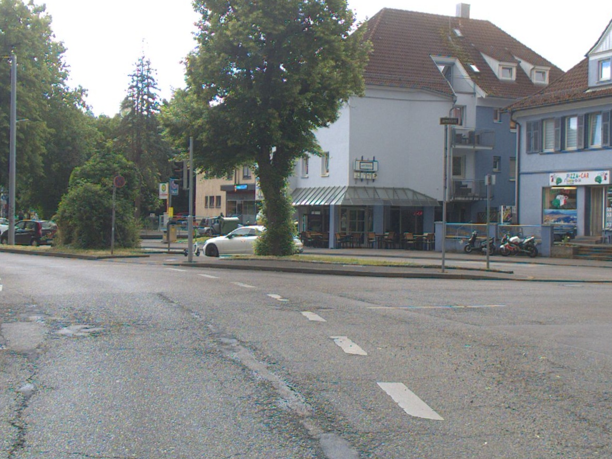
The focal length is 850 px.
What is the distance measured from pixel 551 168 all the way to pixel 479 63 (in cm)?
1231

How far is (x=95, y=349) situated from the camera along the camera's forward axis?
9.78 m

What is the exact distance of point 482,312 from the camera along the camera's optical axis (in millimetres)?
14893

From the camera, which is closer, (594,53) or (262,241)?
(262,241)

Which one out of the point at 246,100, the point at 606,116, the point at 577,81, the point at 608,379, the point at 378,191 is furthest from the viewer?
the point at 378,191

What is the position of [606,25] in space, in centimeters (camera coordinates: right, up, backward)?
(1419, 917, -4064)

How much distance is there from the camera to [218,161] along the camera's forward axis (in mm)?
29996

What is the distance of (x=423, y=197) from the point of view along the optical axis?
1953 inches

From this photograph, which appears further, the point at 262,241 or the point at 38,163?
the point at 38,163

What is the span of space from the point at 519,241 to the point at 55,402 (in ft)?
114

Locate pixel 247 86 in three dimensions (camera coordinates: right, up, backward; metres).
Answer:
(-2.02, 4.73, -29.39)

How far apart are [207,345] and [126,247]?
89.7 feet

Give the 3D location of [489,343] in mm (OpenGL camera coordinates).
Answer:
(2291, -1364, -10826)

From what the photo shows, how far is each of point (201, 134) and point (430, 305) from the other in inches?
691

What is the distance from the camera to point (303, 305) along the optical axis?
49.4 feet

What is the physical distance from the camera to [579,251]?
38654mm

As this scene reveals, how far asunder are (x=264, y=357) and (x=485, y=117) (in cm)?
4485

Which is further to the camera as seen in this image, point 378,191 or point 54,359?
point 378,191

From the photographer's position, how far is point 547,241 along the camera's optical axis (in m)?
39.8

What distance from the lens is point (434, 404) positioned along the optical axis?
281 inches

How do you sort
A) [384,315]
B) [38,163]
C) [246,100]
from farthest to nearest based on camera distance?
1. [38,163]
2. [246,100]
3. [384,315]

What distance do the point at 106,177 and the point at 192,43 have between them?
10.7m

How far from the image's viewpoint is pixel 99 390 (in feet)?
24.5
